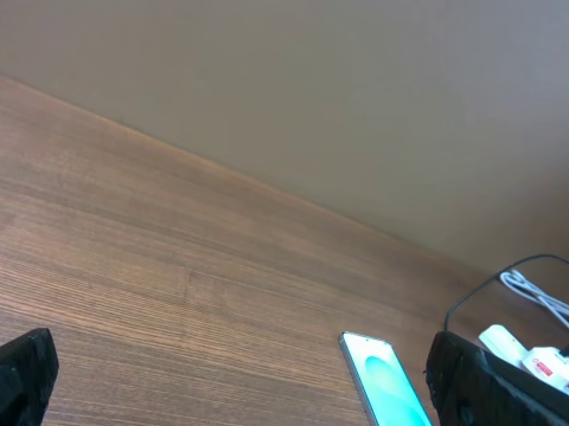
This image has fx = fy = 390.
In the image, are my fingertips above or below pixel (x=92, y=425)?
Above.
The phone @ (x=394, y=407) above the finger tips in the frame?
No.
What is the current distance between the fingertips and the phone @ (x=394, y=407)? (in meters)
About 0.327 meters.
